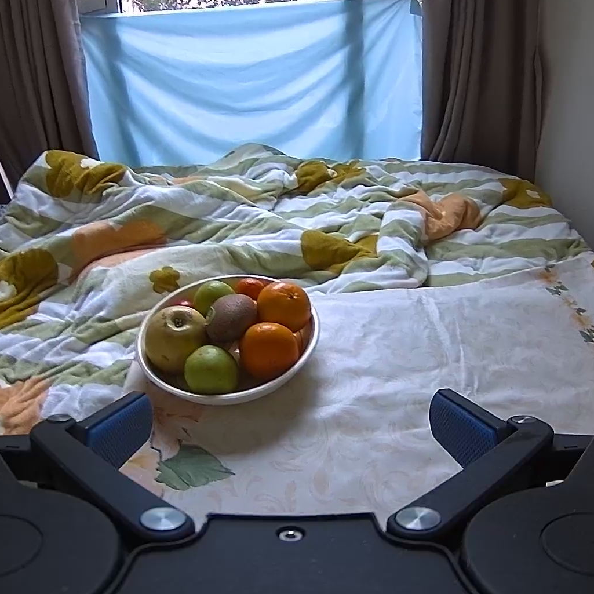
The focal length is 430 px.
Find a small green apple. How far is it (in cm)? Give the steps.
Location: (210, 370)
Endpoints: (183, 370), (238, 370)
Size in pixels = 238 − 183 = 55 px
Physical size ≈ 5.0 cm
Distance from the camera = focal length × physical size / size in pixels = 430 × 5.0 / 55 = 39.1 cm
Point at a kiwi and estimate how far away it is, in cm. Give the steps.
Location: (232, 319)
Endpoints: (209, 338), (249, 297)
Size in pixels = √((249 − 209)² + (338 − 297)²) = 57 px
Physical size ≈ 5.7 cm
Distance from the camera = focal length × physical size / size in pixels = 430 × 5.7 / 57 = 43.0 cm
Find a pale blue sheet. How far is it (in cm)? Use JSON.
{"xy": [249, 82], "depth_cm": 146.0}
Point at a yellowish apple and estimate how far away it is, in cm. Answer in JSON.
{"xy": [175, 331], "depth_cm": 40.8}
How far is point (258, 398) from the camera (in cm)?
41.2
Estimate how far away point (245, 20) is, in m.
1.32
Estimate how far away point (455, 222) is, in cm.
101.8
